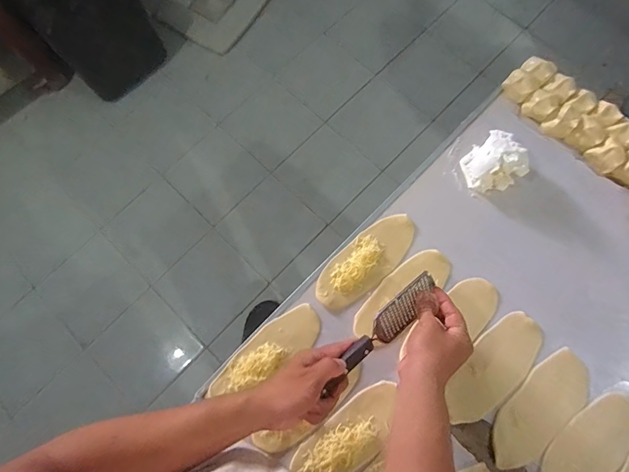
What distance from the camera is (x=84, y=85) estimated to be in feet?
5.29

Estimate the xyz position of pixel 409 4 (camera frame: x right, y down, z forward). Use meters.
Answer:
(0.412, -1.008, 1.693)

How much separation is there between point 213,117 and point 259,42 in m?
0.41

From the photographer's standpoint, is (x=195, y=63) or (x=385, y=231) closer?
(x=385, y=231)

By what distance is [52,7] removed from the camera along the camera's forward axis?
1483mm

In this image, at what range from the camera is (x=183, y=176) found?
152.0 centimetres

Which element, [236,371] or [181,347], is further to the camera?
[181,347]

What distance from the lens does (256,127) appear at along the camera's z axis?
157.8 cm

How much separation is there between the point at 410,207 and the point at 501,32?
4.876ft

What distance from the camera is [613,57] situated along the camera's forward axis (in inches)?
62.42

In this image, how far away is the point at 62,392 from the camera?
4.338 feet

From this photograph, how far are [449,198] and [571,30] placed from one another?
1573mm

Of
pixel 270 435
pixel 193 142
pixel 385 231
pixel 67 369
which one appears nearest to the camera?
pixel 270 435

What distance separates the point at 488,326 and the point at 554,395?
0.12m

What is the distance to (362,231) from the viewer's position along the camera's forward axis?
618mm

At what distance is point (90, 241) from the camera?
146.8cm

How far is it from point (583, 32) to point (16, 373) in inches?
102.16

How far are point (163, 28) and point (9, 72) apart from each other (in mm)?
622

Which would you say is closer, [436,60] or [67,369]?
[67,369]

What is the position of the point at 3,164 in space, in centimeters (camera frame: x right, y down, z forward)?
(-126.1, -29.1, 157.6)

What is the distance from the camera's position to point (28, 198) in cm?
155.7

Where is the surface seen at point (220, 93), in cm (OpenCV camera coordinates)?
(-39.2, -59.4, 162.1)

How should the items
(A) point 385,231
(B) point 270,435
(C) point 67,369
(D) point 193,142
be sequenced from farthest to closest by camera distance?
(D) point 193,142 → (C) point 67,369 → (A) point 385,231 → (B) point 270,435
